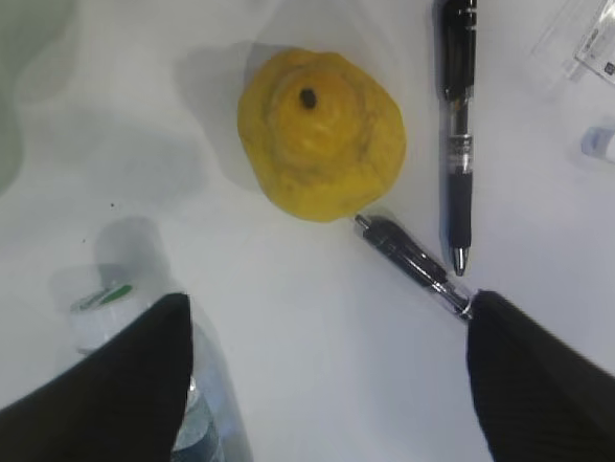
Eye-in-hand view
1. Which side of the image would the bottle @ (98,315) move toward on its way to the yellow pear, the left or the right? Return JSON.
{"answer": "right"}
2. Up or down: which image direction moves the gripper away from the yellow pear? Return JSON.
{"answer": "down"}
